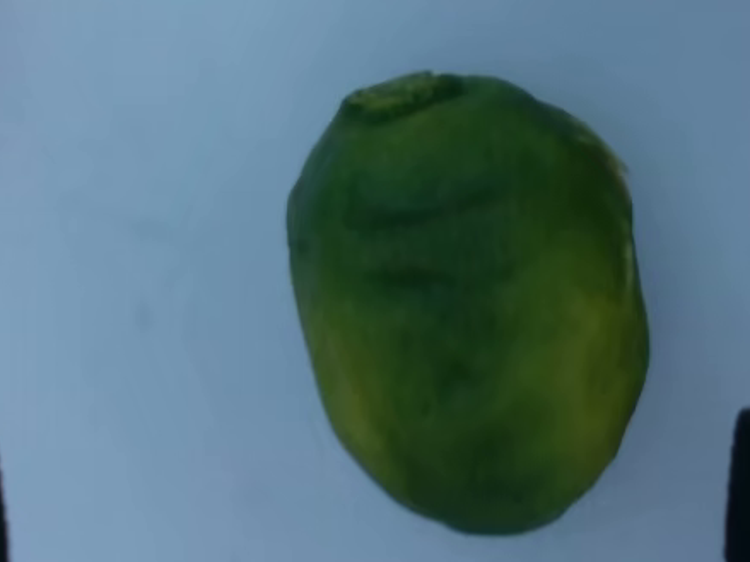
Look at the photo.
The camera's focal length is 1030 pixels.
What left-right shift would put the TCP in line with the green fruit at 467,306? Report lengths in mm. Right by 21 mm
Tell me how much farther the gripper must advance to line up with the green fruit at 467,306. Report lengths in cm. ~7.0 cm
